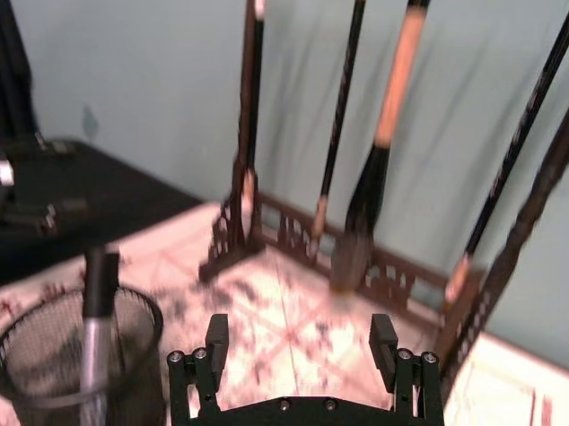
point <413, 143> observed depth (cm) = 37
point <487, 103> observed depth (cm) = 32
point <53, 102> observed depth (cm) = 80
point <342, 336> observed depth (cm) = 39
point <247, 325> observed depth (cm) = 40
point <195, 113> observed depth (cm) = 55
